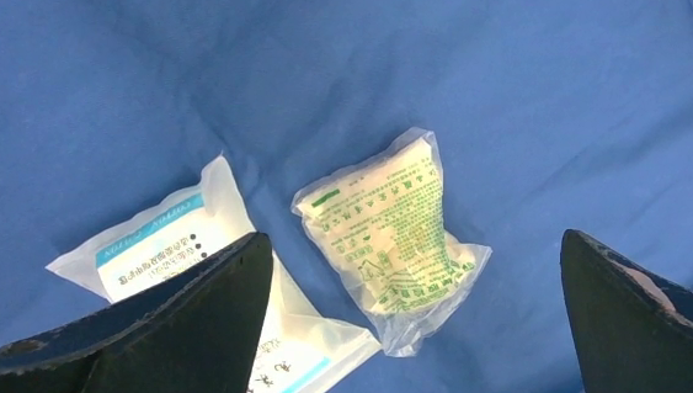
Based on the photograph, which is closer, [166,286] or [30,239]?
[166,286]

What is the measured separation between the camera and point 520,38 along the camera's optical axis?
318 mm

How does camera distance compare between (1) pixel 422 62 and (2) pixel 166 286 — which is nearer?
(2) pixel 166 286

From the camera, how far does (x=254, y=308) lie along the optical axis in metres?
0.136

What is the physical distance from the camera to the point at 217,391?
4.45 inches

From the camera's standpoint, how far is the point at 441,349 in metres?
0.370

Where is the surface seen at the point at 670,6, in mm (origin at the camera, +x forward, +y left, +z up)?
(330, -220, 129)

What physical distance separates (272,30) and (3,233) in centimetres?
17.4

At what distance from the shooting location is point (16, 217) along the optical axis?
0.299 m

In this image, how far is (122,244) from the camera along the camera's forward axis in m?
0.284

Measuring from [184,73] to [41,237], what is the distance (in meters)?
0.114

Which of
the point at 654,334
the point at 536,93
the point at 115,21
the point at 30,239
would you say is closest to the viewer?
the point at 654,334

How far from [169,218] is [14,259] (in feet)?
0.295

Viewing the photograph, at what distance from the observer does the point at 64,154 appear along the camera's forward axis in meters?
0.294

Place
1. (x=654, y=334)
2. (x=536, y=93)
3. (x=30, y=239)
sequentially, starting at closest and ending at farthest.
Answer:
1. (x=654, y=334)
2. (x=30, y=239)
3. (x=536, y=93)

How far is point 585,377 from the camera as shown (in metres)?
0.121

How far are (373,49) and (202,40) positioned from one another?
0.092 meters

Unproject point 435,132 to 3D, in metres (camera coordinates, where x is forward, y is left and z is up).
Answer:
(0.325, -0.056, 0.040)

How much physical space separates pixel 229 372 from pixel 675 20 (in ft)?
1.198

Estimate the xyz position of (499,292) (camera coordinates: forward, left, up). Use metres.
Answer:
(0.366, -0.108, -0.067)

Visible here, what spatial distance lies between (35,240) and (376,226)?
0.588 feet

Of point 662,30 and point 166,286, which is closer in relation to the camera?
point 166,286

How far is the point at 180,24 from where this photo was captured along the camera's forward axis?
286mm
